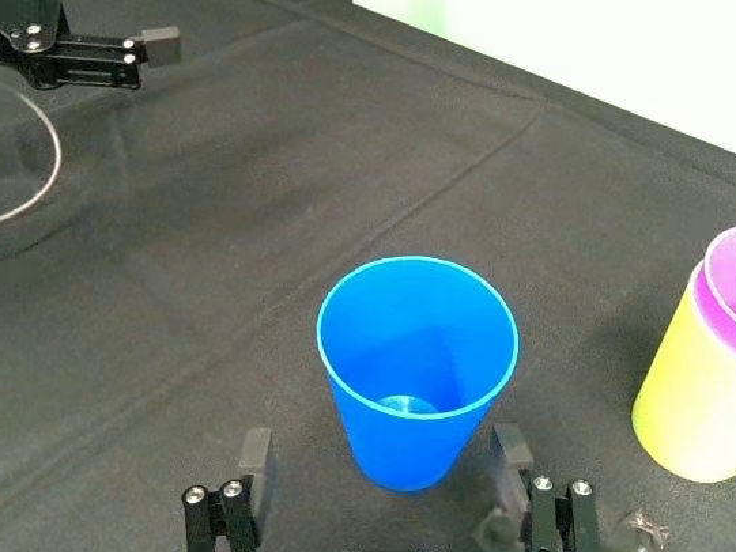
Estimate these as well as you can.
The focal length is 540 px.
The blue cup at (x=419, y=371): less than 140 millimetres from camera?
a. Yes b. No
b.
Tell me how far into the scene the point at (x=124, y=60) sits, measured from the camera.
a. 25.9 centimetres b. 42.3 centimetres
a.
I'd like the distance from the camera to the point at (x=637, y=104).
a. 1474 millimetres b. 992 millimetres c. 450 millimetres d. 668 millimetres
d.
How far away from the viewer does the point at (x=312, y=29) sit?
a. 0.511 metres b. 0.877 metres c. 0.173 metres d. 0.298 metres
a.
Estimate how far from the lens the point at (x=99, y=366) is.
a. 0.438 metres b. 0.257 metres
b.
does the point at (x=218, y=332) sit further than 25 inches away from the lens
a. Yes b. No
b.
